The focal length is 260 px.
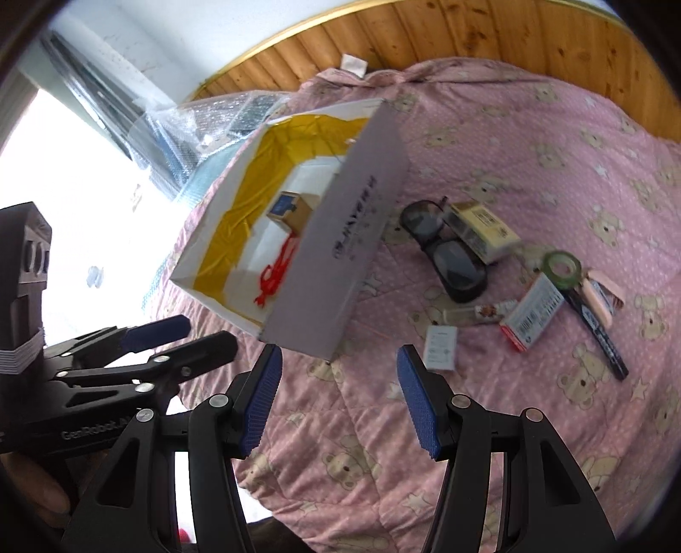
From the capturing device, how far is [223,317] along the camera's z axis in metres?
0.229

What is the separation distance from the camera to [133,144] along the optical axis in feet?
2.316

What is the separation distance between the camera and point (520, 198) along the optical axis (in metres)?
0.256

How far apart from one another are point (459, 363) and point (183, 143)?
3.735 ft

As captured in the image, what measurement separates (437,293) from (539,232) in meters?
0.147

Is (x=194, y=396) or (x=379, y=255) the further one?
(x=194, y=396)

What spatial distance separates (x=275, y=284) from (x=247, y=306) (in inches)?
2.34

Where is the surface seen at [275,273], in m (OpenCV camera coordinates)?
(-0.091, -0.012, 0.375)

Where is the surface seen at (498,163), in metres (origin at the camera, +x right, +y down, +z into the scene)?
(0.224, -0.165, 0.288)

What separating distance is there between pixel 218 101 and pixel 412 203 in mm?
805

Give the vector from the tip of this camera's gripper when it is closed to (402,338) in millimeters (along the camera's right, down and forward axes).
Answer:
(67, 23, 136)

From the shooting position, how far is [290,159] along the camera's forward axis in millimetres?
447

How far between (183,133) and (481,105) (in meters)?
0.984

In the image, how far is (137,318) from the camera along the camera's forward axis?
0.611 m

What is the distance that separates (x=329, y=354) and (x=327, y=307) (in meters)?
0.062

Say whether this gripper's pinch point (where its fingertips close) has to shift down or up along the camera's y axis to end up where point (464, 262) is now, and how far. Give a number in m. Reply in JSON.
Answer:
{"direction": "up", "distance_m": 0.057}

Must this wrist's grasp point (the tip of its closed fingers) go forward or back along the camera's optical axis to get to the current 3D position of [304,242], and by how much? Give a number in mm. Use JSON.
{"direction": "forward", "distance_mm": 84}

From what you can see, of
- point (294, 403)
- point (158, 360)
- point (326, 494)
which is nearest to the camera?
point (158, 360)

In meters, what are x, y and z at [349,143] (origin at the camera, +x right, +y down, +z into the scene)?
(0.018, -0.215, 0.368)

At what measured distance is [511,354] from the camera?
0.669 feet

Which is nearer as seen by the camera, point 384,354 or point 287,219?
point 384,354

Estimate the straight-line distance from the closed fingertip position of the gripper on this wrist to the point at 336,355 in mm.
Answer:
169

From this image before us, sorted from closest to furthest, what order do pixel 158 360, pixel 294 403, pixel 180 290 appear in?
pixel 158 360 → pixel 294 403 → pixel 180 290

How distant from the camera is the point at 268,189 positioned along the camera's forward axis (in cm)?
42.7

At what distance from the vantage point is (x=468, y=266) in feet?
0.830

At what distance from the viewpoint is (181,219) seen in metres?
0.712

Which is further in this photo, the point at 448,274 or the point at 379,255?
the point at 379,255
